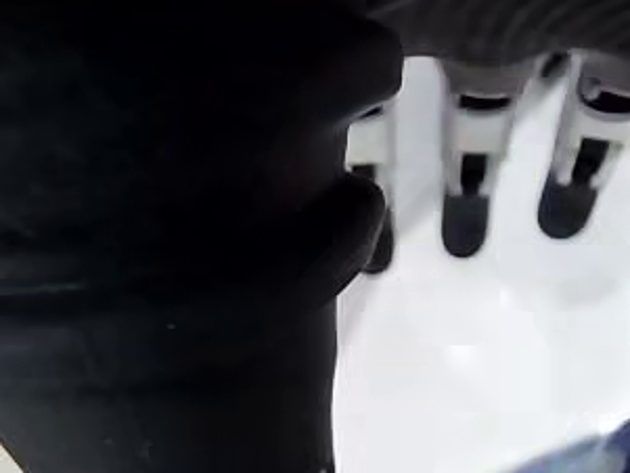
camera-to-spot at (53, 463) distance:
61 mm.
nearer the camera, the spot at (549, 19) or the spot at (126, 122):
The spot at (126, 122).
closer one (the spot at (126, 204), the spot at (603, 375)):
The spot at (126, 204).
